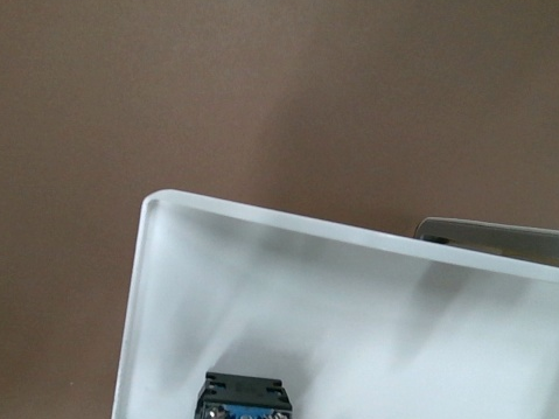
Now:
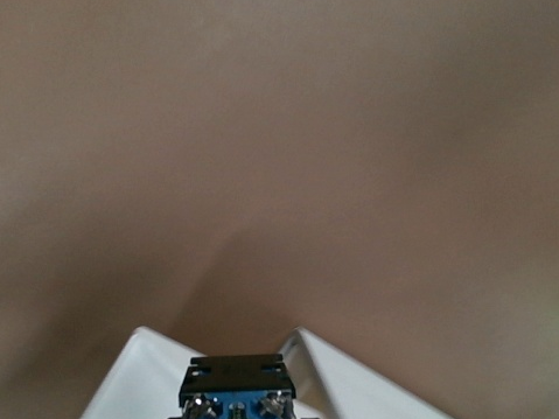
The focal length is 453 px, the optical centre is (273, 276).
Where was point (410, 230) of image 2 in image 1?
[527, 21]
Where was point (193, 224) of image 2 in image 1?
[221, 123]
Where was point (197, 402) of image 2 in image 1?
moved
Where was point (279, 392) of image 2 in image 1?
moved
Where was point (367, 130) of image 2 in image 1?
out of view
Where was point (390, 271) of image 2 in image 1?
[520, 95]
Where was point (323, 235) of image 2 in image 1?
[406, 73]
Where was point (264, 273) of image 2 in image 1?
[344, 162]
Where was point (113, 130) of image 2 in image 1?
[67, 24]
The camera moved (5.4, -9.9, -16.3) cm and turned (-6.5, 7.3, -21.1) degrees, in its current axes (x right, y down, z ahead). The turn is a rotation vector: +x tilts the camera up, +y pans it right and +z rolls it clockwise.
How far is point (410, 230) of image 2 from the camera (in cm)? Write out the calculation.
Same point in image 1: (527, 21)
Lens distortion: small
With the camera's turn undone = (527, 21) rotated by (6.5, -7.3, 21.1) degrees = (549, 72)
Disparity in y = 72 − 230 = -158 px
Pixels from centre = 72 − 276 = -204 px
Depth = (focal length × move down − pixels from centre × move ahead) ÷ disparity = (453 × (-9.9) − (-204) × (-16.3)) ÷ (-158) = (-4484.7 − 3325.2) ÷ (-158) = -7809.9 ÷ (-158) = 49.4 cm
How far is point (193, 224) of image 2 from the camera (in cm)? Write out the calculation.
Same point in image 1: (221, 123)
Lens distortion: small
With the camera's turn undone = (221, 123) rotated by (6.5, -7.3, 21.1) degrees = (231, 41)
Disparity in y = 41 − 224 = -183 px
Pixels from centre = 41 − 276 = -235 px
Depth = (focal length × move down − pixels from centre × move ahead) ÷ disparity = (453 × (-9.9) − (-235) × (-16.3)) ÷ (-183) = (-4484.7 − 3830.5) ÷ (-183) = -8315.2 ÷ (-183) = 45.4 cm
